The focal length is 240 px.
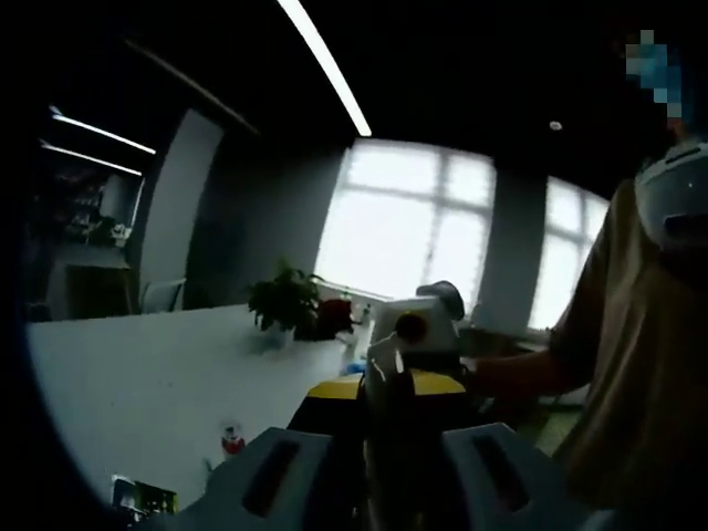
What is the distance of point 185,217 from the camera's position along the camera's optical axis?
199.7cm

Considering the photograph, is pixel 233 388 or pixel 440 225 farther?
pixel 440 225

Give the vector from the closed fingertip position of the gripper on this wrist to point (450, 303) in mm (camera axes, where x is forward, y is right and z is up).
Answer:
(84, 71, 22)

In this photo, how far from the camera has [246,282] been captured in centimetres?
261.7

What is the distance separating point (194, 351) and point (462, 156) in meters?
2.742

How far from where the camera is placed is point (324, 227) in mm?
2493

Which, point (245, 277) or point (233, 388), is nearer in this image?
point (233, 388)

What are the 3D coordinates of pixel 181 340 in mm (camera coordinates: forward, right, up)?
(677, -794, -275)

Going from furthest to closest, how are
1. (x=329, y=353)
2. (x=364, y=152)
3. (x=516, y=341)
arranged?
(x=364, y=152)
(x=516, y=341)
(x=329, y=353)

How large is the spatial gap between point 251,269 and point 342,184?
1.505m

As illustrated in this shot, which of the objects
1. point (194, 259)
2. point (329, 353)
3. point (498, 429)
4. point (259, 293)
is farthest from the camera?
point (194, 259)

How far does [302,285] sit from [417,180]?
1806mm

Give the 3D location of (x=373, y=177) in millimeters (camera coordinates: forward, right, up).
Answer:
(2429, -41, 1040)

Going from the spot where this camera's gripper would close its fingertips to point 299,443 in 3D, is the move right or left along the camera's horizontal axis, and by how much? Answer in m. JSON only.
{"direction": "left", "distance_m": 0.021}

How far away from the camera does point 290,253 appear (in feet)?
8.314

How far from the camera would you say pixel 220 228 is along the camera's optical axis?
2708 mm

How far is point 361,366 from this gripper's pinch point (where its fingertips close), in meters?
0.804

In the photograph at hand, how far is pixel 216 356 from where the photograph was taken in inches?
27.01

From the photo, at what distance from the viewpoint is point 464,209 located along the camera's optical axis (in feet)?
7.267

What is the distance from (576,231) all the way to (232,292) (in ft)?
13.996

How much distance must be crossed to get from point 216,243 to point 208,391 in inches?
115.80

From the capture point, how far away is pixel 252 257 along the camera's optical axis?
260.6 cm

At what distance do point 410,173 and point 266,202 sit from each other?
1779mm

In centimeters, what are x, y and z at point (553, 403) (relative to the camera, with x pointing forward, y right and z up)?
(185.4, 209.0, -154.7)

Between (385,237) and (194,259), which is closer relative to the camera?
(385,237)

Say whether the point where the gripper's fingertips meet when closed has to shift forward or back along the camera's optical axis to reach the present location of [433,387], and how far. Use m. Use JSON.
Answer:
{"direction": "back", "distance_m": 0.033}

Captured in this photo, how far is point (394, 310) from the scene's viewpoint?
19.2cm
